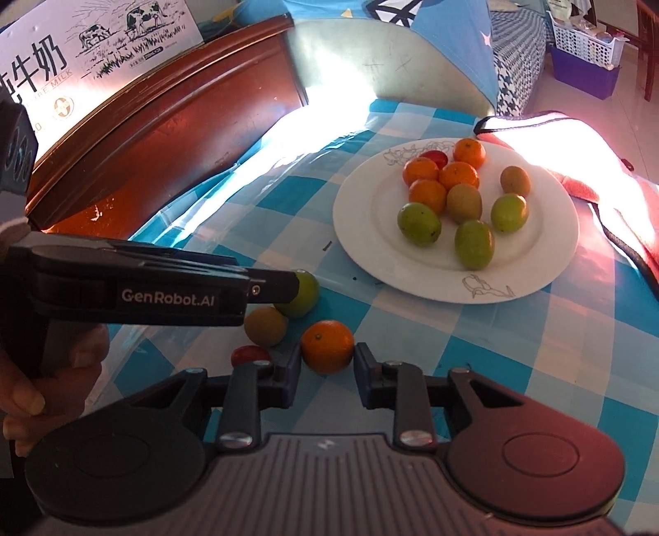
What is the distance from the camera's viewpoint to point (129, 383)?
218mm

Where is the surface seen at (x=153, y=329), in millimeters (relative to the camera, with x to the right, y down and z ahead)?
(-159, 48, 249)

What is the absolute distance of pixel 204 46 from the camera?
282 mm

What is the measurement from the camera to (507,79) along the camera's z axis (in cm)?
33.2

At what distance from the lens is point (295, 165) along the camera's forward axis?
346 millimetres

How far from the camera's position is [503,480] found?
1.57 inches

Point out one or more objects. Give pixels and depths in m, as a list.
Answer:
- loose fruit [266, 325]: 0.193 m

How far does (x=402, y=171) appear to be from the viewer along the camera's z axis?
10.70 inches

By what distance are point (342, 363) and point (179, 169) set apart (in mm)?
344

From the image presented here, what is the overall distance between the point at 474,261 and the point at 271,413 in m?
0.159

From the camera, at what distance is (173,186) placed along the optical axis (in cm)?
35.2

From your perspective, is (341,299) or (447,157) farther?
(447,157)

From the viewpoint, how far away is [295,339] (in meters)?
0.201

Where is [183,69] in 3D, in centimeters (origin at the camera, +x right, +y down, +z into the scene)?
(-17.0, -25.0, 27.9)

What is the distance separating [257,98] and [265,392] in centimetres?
44.0

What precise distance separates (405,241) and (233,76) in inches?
13.55

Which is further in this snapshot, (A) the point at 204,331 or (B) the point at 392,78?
(B) the point at 392,78

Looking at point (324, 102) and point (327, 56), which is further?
point (324, 102)
